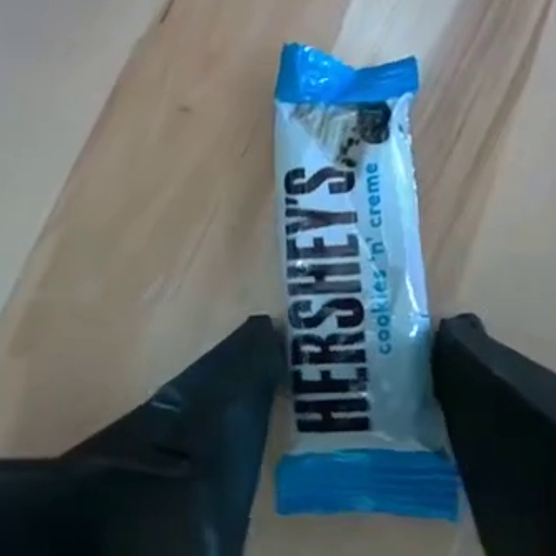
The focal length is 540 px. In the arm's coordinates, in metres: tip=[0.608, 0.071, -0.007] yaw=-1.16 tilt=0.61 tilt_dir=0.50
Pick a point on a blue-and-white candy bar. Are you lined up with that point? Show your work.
Blue-and-white candy bar: at (353, 275)
Where the gripper would land if lowered vertically: (364, 346)
Offset right in the picture ≈ -0.002 m
Offset up in the picture ≈ 0.010 m
Picture right, in the arm's axes = (cos(yaw), sin(yaw)) = (cos(-1.16), sin(-1.16)) = (0.399, -0.917)
Picture up, in the arm's axes = (-sin(yaw), cos(yaw)) = (0.917, 0.399)
Move = offset right × picture right + offset up × picture up = -0.002 × (0.399, -0.917) + 0.010 × (0.917, 0.399) = (0.008, 0.006) m
Target = tip + move = (0.608, 0.071) + (0.008, 0.006) = (0.616, 0.077) m
Length of the move = √(0.008² + 0.006²) = 0.010 m
Lined up (within 0.02 m)? 0.010 < 0.02, so yes
